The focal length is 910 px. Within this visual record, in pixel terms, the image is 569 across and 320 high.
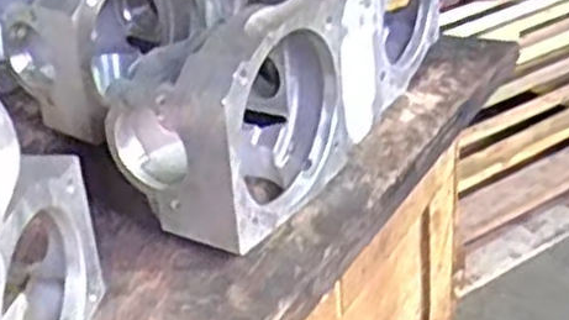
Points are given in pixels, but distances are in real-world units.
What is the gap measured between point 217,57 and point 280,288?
19.5cm

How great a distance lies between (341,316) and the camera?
1.052 meters

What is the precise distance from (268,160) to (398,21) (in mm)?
319

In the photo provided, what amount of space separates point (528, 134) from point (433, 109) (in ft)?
2.694

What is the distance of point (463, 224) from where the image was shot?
58.04 inches

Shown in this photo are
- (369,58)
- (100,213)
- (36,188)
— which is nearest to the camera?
(36,188)

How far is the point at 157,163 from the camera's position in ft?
2.605

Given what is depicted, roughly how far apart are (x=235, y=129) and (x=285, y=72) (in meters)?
0.156

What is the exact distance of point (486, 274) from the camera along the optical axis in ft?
5.146

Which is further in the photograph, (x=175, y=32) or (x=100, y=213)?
(x=175, y=32)

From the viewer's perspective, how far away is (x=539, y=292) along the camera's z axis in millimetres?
1514

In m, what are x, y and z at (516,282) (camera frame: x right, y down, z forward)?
(0.388, 0.204, 1.543)

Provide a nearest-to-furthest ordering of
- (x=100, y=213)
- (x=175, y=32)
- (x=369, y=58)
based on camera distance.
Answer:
(x=100, y=213), (x=369, y=58), (x=175, y=32)

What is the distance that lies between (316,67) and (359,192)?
4.97 inches

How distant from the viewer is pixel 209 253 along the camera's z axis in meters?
0.786

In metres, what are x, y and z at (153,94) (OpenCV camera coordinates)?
(-0.106, -0.053, 0.728)

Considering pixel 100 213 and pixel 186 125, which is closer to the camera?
pixel 186 125

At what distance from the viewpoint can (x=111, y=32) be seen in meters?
1.058

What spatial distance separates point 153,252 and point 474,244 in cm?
84.8

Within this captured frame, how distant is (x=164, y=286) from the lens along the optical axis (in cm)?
75.3

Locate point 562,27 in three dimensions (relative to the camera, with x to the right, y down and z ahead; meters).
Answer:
(0.637, -0.304, 2.109)

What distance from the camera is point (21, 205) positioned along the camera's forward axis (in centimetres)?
57.0
